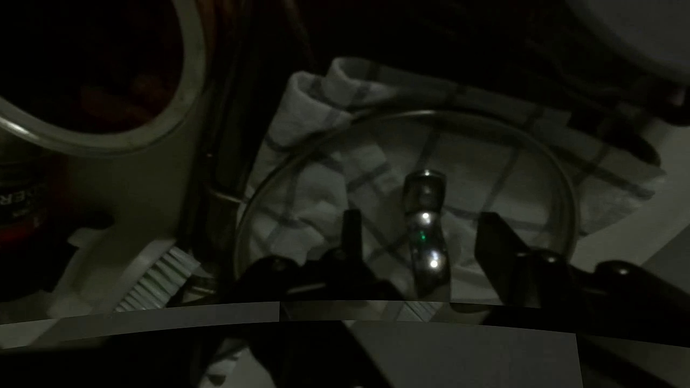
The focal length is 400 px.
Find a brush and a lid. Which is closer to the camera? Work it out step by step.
Brush: pixel (159, 281), depth ≈ 21.3 cm
Lid: pixel (388, 205), depth ≈ 17.6 cm
Compare the depths: 17.6 < 21.3
Answer: lid
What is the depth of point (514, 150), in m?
0.165
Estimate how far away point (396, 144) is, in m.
0.160
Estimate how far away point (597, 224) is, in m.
0.194
